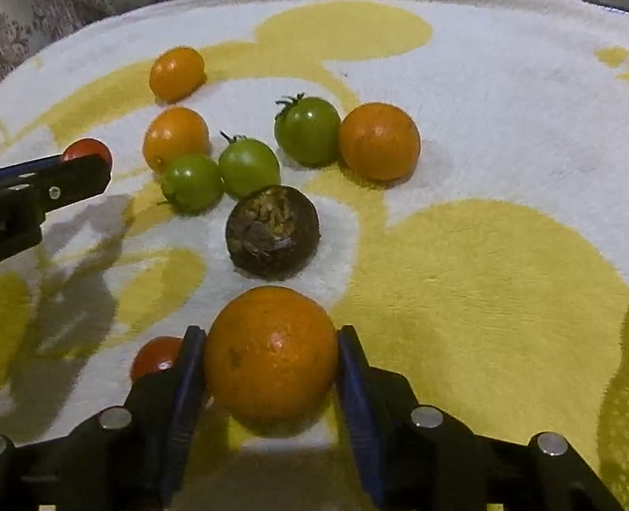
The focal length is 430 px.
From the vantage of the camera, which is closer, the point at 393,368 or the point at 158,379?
the point at 158,379

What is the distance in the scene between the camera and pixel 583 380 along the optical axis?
0.129 m

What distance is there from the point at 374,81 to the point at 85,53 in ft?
1.003

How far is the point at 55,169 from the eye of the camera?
0.144 m

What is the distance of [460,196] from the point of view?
7.50 inches

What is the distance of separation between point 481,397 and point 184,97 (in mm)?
260

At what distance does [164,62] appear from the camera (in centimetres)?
25.8

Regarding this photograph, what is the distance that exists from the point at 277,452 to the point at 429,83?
22.5 centimetres

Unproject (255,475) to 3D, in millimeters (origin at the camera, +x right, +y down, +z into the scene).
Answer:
(-18, 75, 130)

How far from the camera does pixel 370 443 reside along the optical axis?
0.081 meters

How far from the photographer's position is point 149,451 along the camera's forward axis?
0.228ft

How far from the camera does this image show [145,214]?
0.697 ft

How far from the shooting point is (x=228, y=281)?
0.181 m

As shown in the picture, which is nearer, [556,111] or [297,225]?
[297,225]

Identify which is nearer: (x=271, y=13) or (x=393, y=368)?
(x=393, y=368)

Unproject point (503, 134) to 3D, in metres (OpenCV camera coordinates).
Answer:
(0.105, -0.064, 0.210)

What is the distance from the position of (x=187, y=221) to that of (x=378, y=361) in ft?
0.383

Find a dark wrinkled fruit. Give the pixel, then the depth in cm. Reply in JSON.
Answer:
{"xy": [272, 233], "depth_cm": 16.7}
